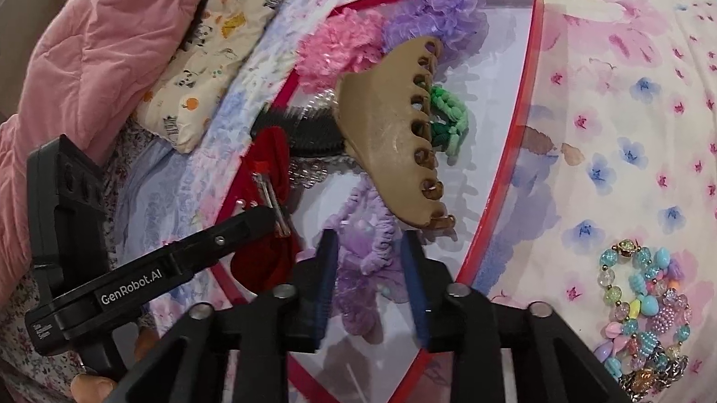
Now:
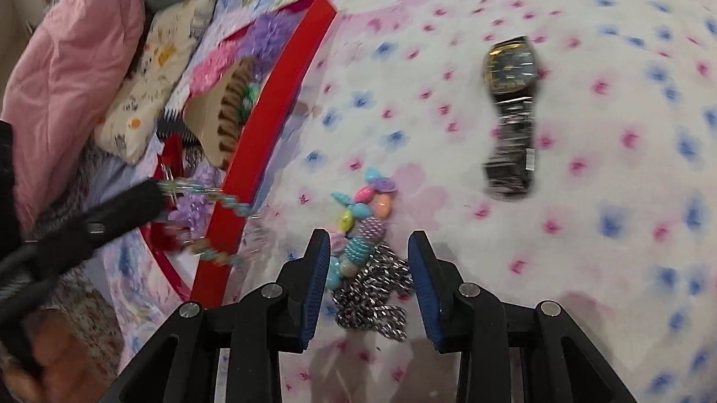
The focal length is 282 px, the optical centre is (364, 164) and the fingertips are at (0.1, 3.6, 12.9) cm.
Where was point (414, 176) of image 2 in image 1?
[692, 269]
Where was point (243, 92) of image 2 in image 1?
[430, 94]
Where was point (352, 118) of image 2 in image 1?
[627, 179]
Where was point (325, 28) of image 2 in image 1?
[542, 24]
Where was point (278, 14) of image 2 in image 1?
out of view
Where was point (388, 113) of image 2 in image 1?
[664, 181]
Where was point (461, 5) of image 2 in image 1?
[693, 52]
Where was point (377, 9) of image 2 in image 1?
[607, 21]
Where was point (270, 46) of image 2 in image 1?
[461, 30]
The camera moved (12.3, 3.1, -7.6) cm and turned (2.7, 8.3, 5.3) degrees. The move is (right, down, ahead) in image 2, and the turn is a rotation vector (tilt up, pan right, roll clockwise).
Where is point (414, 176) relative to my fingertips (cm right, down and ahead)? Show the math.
In image 1: (692, 269)
Lens distortion: too large to triangulate
Estimated depth ≈ 14.8 cm
Right of the camera = (x − centre x) × depth ÷ focal length = (414 − 364) × 14.8 ÷ 282 = 2.6 cm
Down from the camera = (y − centre y) × depth ÷ focal length = (176 − 164) × 14.8 ÷ 282 = 0.6 cm
From the fingertips = (right, down, depth) − fingertips = (2.6, 0.6, 14.8) − (0.1, 3.6, 12.9) = (2.5, -3.0, 1.9) cm
Between the fingers? no
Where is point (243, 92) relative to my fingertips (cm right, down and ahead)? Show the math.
In image 1: (430, 94)
Lens distortion: too large to triangulate
Estimated depth ≈ 23.9 cm
Right of the camera ≈ -11.4 cm
Down from the camera ≈ -6.8 cm
From the fingertips = (right, down, depth) − fingertips = (-11.4, -6.8, 23.9) − (0.1, 3.6, 12.9) = (-11.5, -10.4, 11.0) cm
Between the fingers? no
